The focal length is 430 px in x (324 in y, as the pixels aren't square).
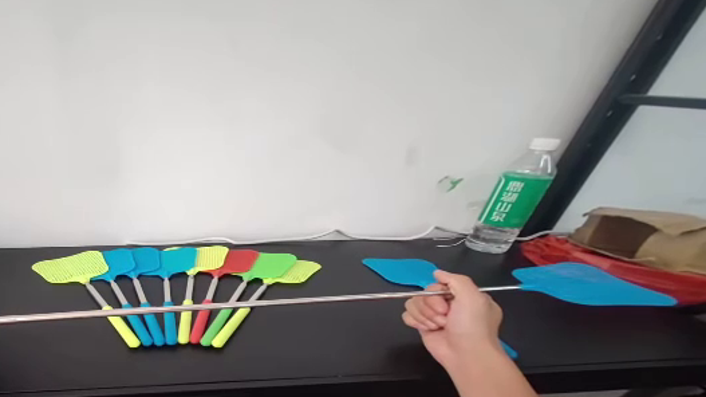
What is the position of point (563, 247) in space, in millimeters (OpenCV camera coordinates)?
(285, 106, 766)

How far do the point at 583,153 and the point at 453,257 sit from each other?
0.268m

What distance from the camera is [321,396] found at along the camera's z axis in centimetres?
44.5

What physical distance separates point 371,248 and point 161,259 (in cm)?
36.7

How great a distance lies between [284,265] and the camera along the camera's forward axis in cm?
62.8

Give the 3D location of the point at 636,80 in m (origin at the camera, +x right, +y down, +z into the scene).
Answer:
(0.346, -0.186, 0.816)

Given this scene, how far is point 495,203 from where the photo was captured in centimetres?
80.4

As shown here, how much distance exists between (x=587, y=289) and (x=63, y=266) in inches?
24.11

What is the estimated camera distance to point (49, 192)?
21.88 inches

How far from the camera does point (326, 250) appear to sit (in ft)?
2.473

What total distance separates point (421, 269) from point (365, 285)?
12.6 centimetres

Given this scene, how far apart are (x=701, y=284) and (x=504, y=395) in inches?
16.84

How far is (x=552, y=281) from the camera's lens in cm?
51.6

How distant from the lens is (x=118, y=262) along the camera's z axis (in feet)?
1.810

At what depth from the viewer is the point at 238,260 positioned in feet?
2.028

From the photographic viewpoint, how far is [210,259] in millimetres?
608

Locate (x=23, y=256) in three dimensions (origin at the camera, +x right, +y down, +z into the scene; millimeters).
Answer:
(-492, 101, 536)
